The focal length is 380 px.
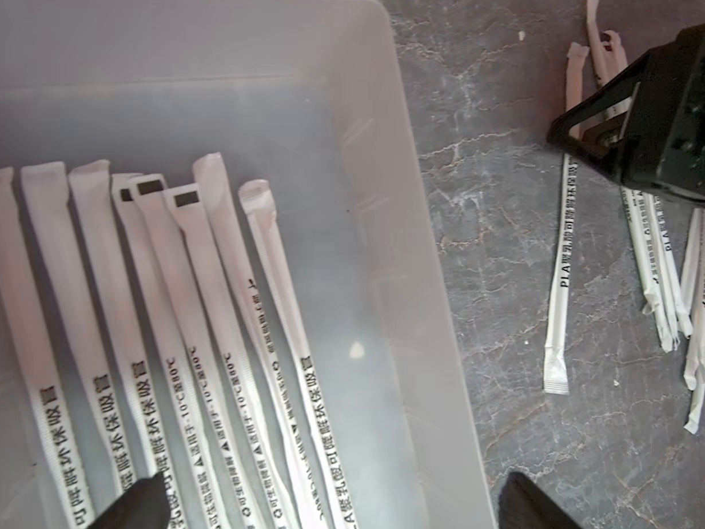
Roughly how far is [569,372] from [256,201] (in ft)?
0.80

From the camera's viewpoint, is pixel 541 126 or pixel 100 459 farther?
pixel 541 126

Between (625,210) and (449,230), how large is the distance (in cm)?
17.8

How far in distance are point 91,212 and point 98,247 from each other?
0.01 m

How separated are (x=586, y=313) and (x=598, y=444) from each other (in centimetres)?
8.9

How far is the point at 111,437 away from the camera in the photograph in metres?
0.15

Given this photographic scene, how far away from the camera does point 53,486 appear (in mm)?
146

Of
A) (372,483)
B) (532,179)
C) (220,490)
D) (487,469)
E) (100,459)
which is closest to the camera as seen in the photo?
(100,459)

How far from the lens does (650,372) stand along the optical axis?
32.1 cm

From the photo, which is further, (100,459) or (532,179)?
(532,179)

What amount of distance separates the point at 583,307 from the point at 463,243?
11.6 centimetres

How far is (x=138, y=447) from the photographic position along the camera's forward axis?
15.6 cm

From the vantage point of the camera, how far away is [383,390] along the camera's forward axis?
0.693 feet

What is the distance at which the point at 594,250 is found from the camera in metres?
0.30

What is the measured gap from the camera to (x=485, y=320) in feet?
0.82

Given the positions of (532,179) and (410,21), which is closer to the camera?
(410,21)

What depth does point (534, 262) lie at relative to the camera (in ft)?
0.90

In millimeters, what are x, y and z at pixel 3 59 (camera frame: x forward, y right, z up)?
(140, -133, 73)

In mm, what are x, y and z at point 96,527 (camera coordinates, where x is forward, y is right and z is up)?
(71, -50, -48)

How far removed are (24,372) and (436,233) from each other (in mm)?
213

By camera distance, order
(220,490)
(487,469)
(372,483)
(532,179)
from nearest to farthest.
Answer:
(220,490), (372,483), (487,469), (532,179)

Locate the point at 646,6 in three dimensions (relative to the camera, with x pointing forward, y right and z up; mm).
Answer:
(360, 258, 213)

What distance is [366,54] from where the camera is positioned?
182mm
